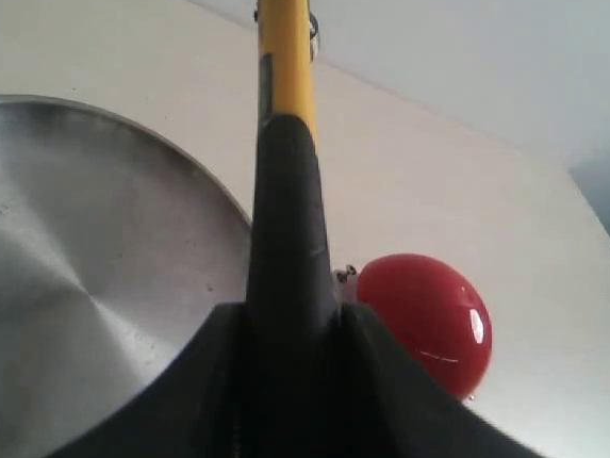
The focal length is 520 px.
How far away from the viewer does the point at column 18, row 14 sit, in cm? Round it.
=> The camera is 32 cm from the point at column 18, row 14.
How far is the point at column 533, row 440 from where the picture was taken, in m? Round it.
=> Maybe 0.41 m.
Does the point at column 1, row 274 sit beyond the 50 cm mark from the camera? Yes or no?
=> no
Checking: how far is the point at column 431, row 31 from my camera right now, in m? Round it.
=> Roughly 0.55 m from the viewpoint.
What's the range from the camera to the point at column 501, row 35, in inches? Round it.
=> Close to 23 in.
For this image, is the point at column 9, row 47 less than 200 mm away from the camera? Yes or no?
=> no
